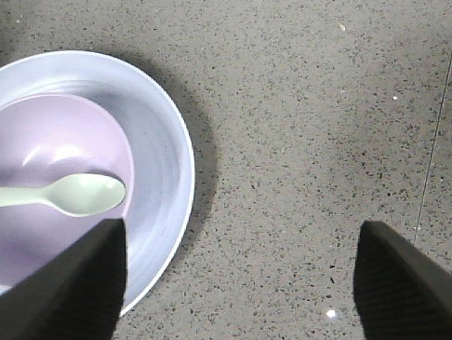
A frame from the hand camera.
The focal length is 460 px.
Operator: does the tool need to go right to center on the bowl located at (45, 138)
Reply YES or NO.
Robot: NO
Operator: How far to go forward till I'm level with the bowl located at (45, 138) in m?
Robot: 0.250 meters
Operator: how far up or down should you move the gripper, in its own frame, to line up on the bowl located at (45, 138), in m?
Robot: 0.064 meters down
